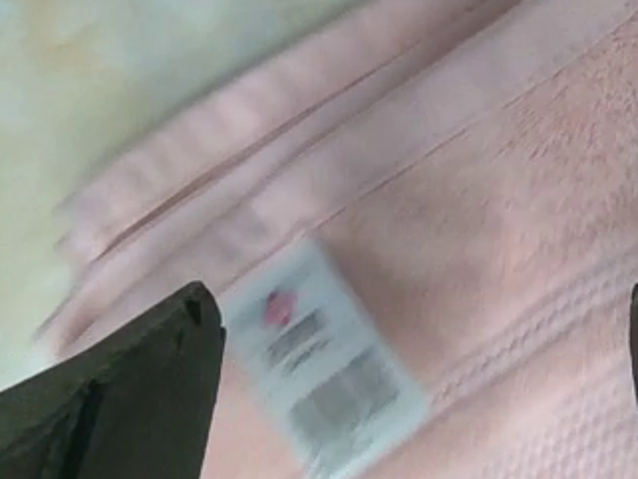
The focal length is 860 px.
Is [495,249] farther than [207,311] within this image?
Yes

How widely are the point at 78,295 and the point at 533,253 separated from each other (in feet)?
0.379

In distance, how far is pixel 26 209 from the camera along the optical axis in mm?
231

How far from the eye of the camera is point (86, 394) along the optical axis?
10.0 cm

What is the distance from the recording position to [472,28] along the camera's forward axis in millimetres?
195

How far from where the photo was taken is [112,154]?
226 millimetres

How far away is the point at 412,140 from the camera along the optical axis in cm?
19.0

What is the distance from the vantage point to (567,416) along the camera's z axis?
0.195 metres

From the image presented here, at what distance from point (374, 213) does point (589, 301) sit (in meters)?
0.052

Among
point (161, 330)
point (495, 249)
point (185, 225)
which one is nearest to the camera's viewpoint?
point (161, 330)

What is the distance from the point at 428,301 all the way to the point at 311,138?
0.154 ft

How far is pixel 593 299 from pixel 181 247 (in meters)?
0.098

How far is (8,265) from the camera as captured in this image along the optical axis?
23.4 centimetres

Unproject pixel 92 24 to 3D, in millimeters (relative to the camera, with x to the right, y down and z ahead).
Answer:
(-56, -54, 220)

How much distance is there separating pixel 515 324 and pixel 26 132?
132 mm

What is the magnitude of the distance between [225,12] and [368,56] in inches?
1.50

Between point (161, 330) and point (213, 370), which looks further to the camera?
point (213, 370)

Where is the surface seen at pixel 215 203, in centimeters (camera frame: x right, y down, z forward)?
(-2.4, -0.9, 21.1)

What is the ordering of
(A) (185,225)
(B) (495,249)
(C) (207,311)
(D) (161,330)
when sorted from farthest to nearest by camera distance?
(A) (185,225)
(B) (495,249)
(C) (207,311)
(D) (161,330)

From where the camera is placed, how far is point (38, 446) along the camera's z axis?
85 mm

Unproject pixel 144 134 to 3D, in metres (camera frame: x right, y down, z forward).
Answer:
(-0.043, -0.027, 0.223)

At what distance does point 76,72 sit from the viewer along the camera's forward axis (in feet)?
0.730

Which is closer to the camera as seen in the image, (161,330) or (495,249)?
(161,330)
